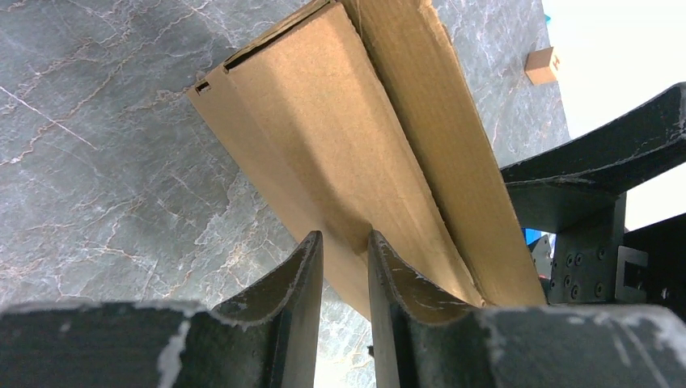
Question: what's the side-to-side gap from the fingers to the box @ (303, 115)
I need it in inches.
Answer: 0.5 inches left

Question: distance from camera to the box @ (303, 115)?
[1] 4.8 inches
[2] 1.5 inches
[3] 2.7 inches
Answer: 1

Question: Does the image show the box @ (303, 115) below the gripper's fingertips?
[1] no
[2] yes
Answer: 1

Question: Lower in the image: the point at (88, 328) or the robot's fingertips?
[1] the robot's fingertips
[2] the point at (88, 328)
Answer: 2

